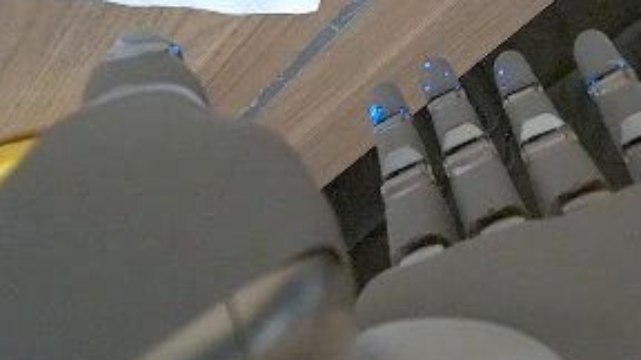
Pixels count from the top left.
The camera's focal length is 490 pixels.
[INFO] the spot at (366, 212) vs the spot at (575, 114) nearer camera: The spot at (575, 114).
[INFO] depth at the spot at (359, 94): 47.5 centimetres.
[INFO] line length the spot at (575, 114) to the spot at (366, 212): 30.7 centimetres.
[INFO] farther object (the spot at (194, 14) | the spot at (602, 12)): The spot at (602, 12).
[INFO] deeper of the spot at (337, 63) and the spot at (87, 3): The spot at (337, 63).
[INFO] the spot at (337, 63) to the spot at (87, 3) straight line: 19.0 centimetres.
[INFO] d(the spot at (194, 14), the spot at (359, 94)): 21.9 centimetres.
